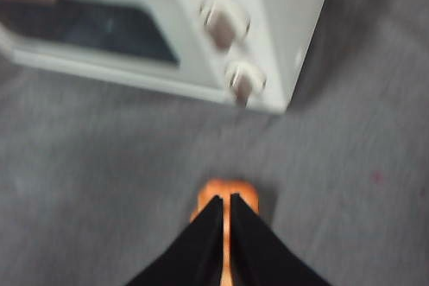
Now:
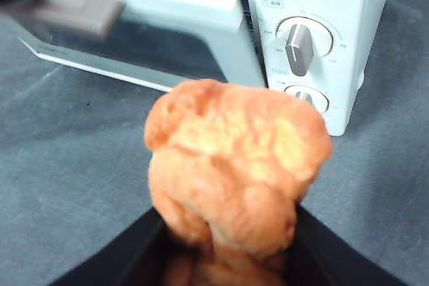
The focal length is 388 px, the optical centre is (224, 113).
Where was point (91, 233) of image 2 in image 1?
[67, 215]
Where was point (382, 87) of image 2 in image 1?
[329, 68]
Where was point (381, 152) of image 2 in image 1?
[326, 125]
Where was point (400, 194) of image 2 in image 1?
[342, 161]
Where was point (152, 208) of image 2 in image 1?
on the gripper
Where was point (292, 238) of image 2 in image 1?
on the gripper
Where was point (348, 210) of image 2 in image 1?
[295, 178]
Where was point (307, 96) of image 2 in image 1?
[245, 70]
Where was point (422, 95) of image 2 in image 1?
[364, 72]
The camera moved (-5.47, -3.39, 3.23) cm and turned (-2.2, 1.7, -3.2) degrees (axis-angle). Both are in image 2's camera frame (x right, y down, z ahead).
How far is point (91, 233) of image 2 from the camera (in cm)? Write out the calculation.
In image 1: (67, 215)
Lens distortion: small
Corrected for the turn = (67, 215) rotated by (2.2, -1.7, 3.2) degrees = (50, 191)
Parallax in y = 191 − 233 = -42 px
Pixels from centre = 191 − 113 = 78 px
Depth = (focal length × move down − pixels from centre × move ahead) ÷ parallax = (388 × (-3.39) − 78 × 3.23) ÷ (-42) = (-1315.32 − 251.94) ÷ (-42) = -1567.26 ÷ (-42) = 37.3 cm
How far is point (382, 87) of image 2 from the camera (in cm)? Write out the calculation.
In image 1: (329, 68)
Lens distortion: small
Corrected for the turn = (329, 68) rotated by (2.2, -1.7, 3.2) degrees = (320, 59)
Parallax in x = 320 − 382 = -62 px
Pixels from centre = 320 − 224 = 96 px
Depth = (focal length × move right − pixels from centre × move ahead) ÷ parallax = (388 × (-5.47) − 96 × 3.23) ÷ (-62) = (-2122.36 − 310.08) ÷ (-62) = -2432.44 ÷ (-62) = 39.2 cm
